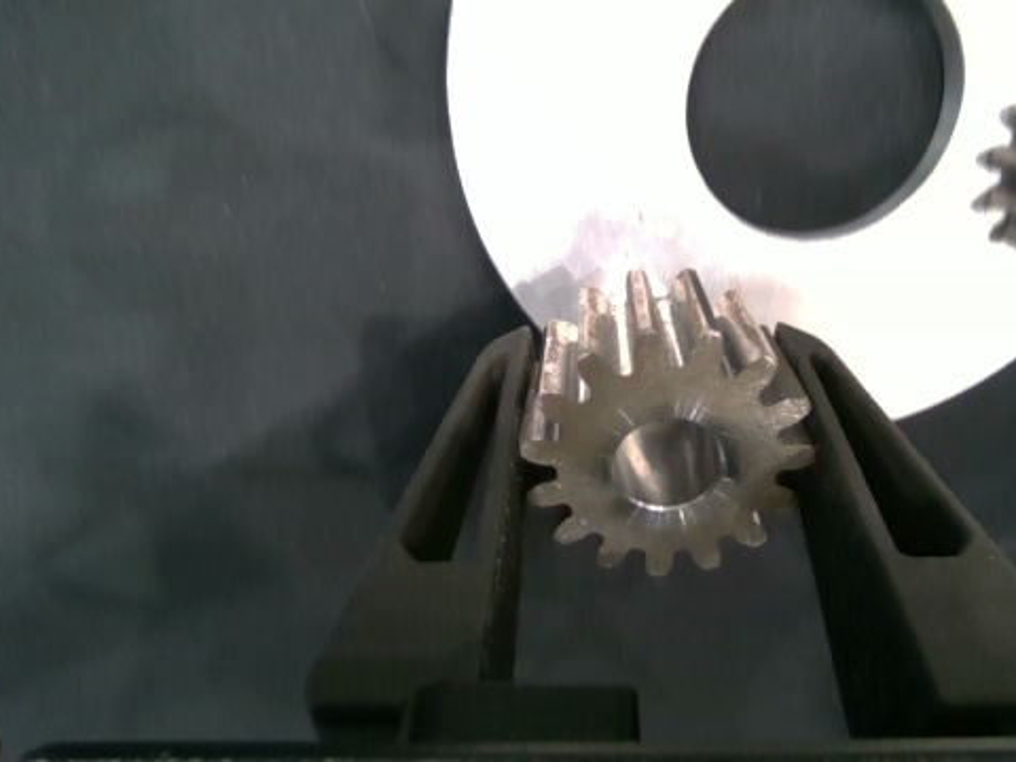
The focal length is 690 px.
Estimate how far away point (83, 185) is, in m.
0.14
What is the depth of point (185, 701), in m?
0.20
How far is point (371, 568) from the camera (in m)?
0.07
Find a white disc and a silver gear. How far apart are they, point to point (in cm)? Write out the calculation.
White disc: at (600, 157), depth ≈ 13.0 cm
Silver gear: at (665, 449), depth ≈ 9.9 cm
Difference across the image ≈ 5.3 cm
Depth difference = 13.0 - 9.9 = 3.1 cm
Straight-line distance = sqrt(difference across the image^2 + depth difference^2) = sqrt(5.3^2 + 3.1^2) = 6.1 cm
